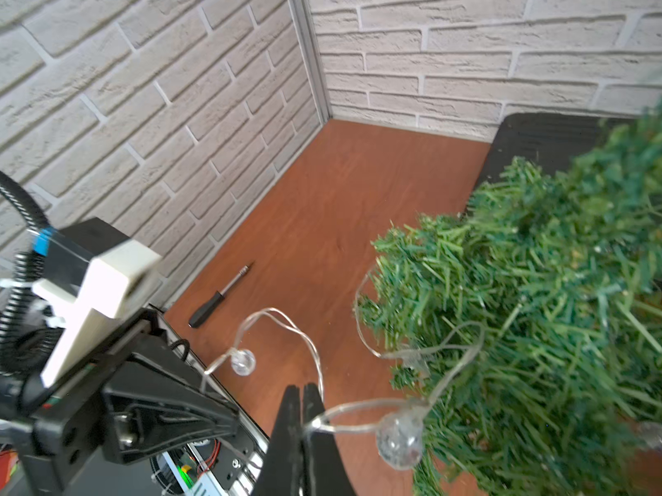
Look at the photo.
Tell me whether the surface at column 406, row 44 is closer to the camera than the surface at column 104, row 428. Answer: No.
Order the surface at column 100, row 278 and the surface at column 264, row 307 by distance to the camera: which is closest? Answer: The surface at column 100, row 278.
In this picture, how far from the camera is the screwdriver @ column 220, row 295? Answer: 22.7 inches.
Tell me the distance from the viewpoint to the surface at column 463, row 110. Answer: 25.5 inches.
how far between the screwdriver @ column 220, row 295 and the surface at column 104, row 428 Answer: 16.9 inches.
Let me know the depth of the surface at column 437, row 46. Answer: 23.2 inches.
